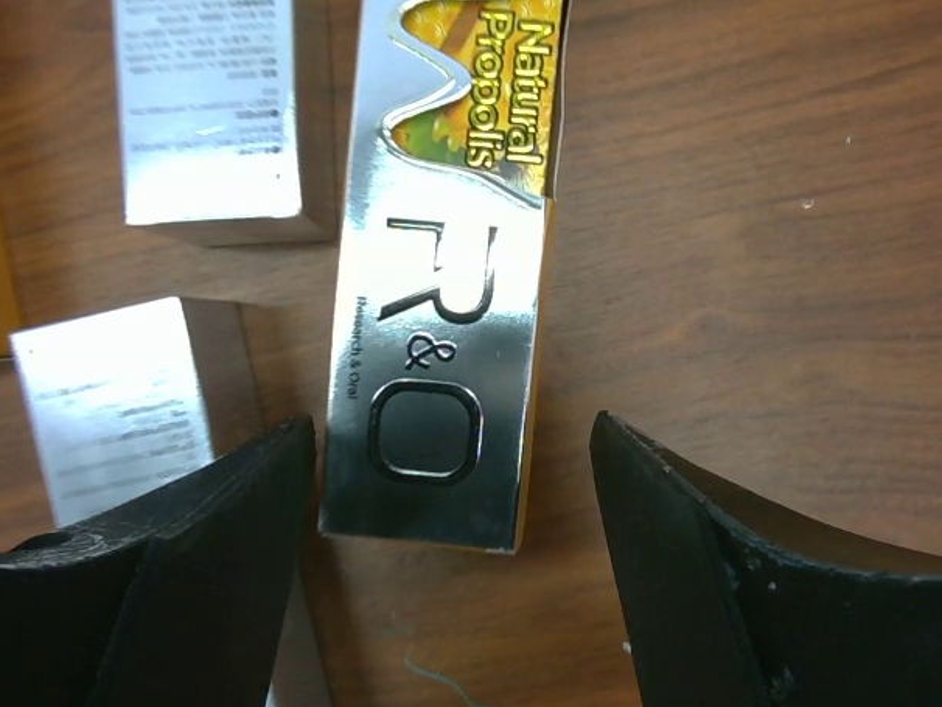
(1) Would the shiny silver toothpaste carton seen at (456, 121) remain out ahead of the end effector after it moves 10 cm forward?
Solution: no
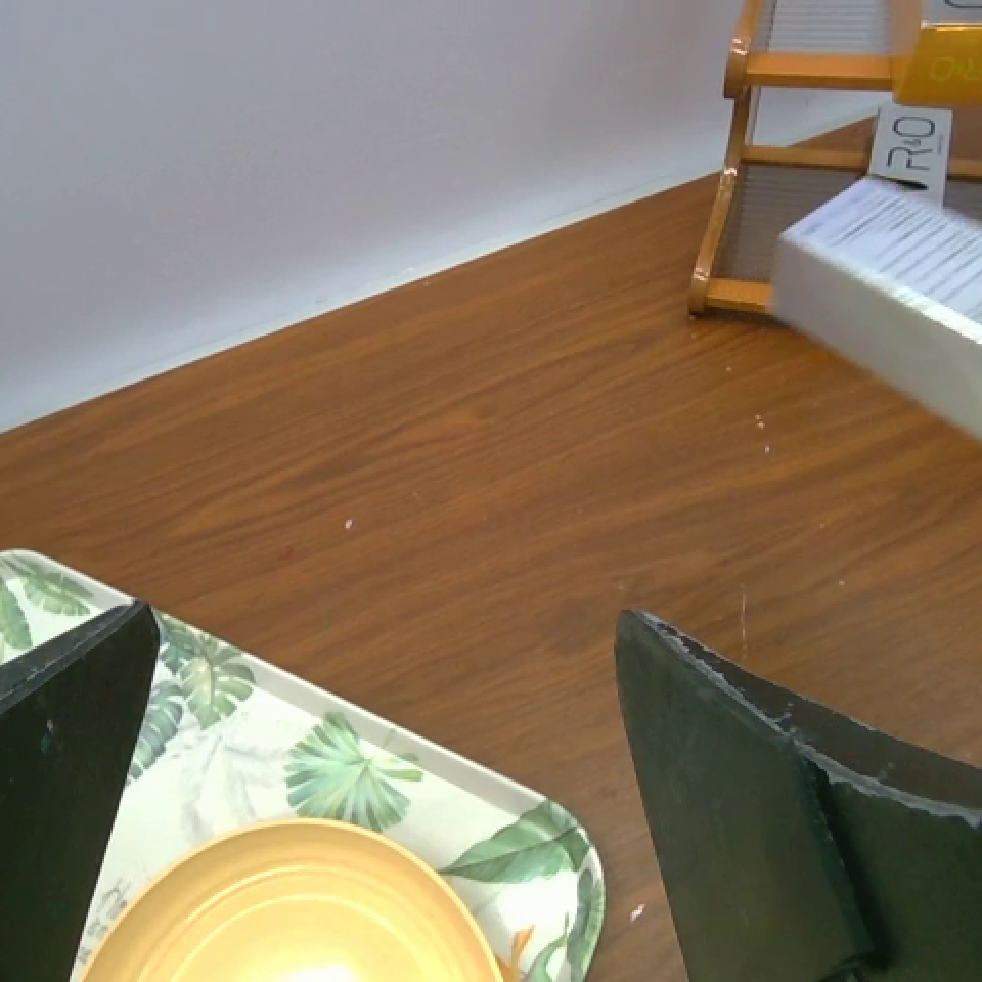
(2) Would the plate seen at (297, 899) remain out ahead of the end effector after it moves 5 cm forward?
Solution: no
